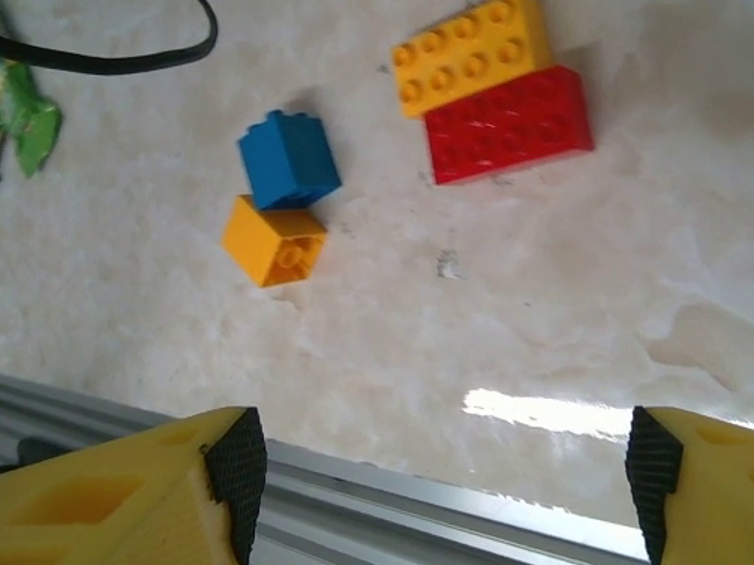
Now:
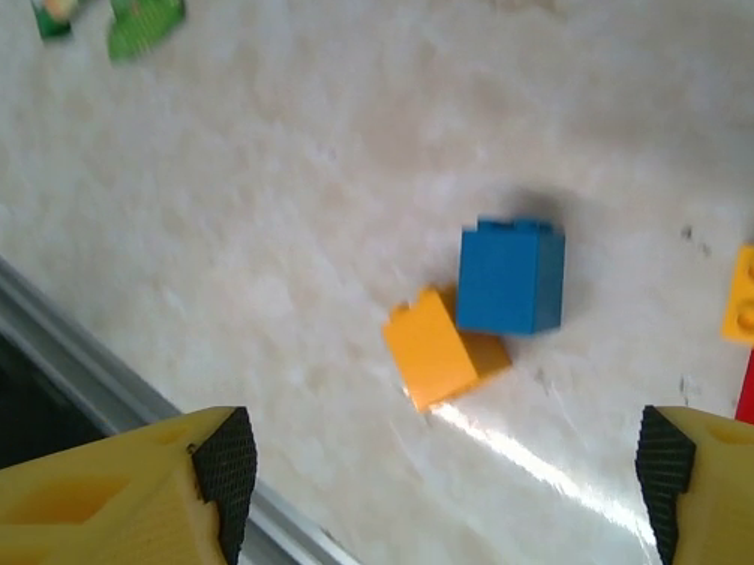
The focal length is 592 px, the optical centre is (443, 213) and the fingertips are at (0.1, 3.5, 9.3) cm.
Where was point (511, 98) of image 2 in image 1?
[259, 44]
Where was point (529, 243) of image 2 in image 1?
[272, 123]
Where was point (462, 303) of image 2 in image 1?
[254, 193]
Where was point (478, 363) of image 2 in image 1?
[285, 232]
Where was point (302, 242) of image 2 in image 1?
[183, 230]
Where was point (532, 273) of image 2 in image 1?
[280, 143]
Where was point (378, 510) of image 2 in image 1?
[294, 397]
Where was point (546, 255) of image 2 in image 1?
[291, 128]
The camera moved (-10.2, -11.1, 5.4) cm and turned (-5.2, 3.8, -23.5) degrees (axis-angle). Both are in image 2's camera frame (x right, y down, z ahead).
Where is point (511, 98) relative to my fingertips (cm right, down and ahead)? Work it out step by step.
Same point in image 1: (259, 44)
Lens distortion: small
Corrected for the turn = (259, 44) rotated by (5.2, -3.8, 23.5) degrees = (308, -90)
Disparity in x = 308 - 511 = -203 px
Pixels from centre = 308 - 443 = -135 px
Depth = (focal length * move right - pixels from centre * move ahead) / disparity = (592 * (-10.2) - (-135) * 5.4) / (-203) = (-6038.4 - (-729)) / (-203) = -5309.4 / (-203) = 26.2 cm
Right of the camera = (x - centre x) * depth / focal length = (511 - 443) * 26.2 / 592 = 3.0 cm
Down from the camera = (y - centre y) * depth / focal length = (98 - 213) * 26.2 / 592 = -5.1 cm
Offset = (right, down, depth) - fingertips = (3.0, -5.1, 26.2) - (0.1, 3.5, 9.3) = (2.9, -8.6, 16.9) cm
Between the fingers? no
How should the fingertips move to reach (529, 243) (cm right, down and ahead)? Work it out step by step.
Same point in image 1: (272, 123)
Lens distortion: small
Corrected for the turn = (272, 123) rotated by (5.2, -3.8, 23.5) degrees = (289, -6)
Disparity in y = -6 - 243 = -249 px
Pixels from centre = -6 - 213 = -219 px
Depth = (focal length * move down - pixels from centre * move ahead) / disparity = (592 * (-11.1) - (-219) * 5.4) / (-249) = (-6571.2 - (-1182.6)) / (-249) = -5388.6 / (-249) = 21.6 cm
Right of the camera = (x - centre x) * depth / focal length = (529 - 443) * 21.6 / 592 = 3.1 cm
Down from the camera = (y - centre y) * depth / focal length = (243 - 213) * 21.6 / 592 = 1.1 cm
Offset = (right, down, depth) - fingertips = (3.1, 1.1, 21.6) - (0.1, 3.5, 9.3) = (3.0, -2.4, 12.3) cm
Between the fingers? no
